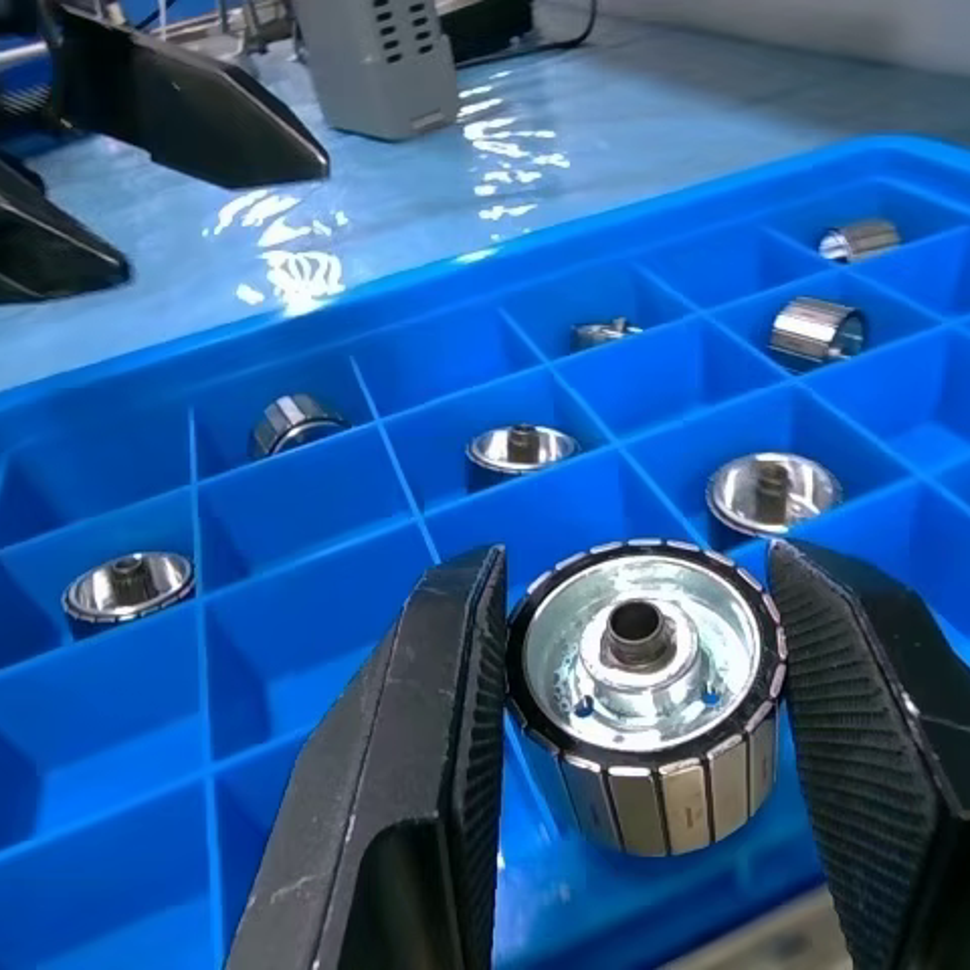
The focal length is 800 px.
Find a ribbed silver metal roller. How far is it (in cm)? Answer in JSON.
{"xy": [649, 696], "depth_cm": 9.4}
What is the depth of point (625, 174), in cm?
49.9
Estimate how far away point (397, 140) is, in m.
0.642
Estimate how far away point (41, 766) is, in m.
0.187
